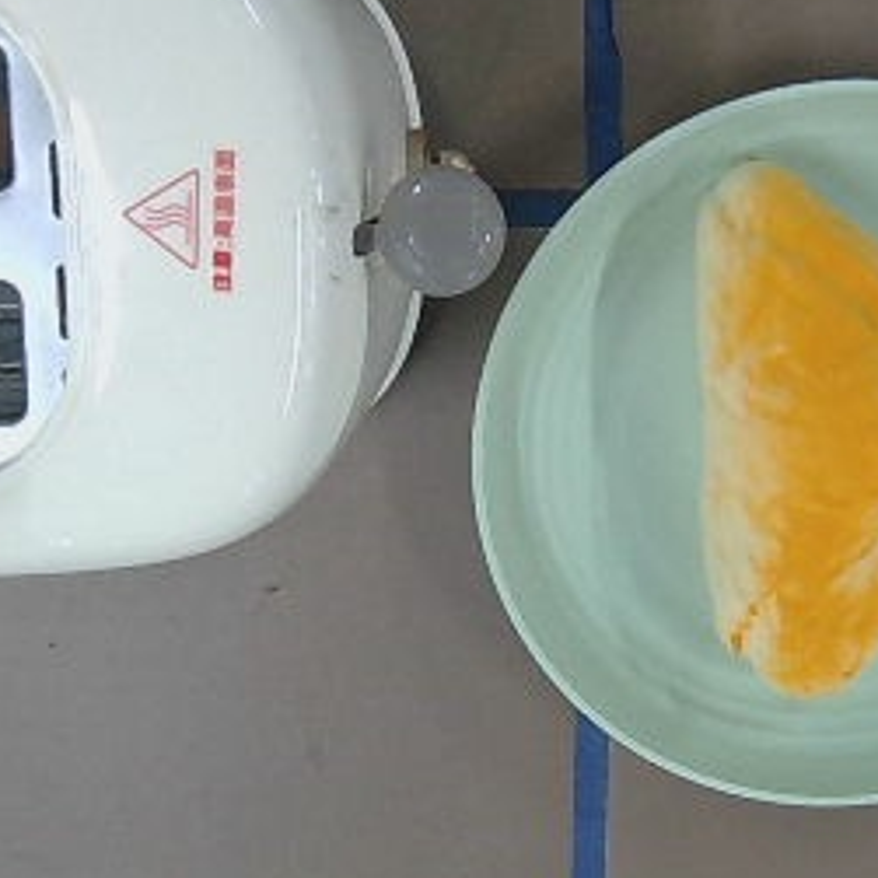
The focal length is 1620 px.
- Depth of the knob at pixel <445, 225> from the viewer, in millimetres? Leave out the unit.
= 307
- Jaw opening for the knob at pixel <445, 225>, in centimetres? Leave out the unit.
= 2.5
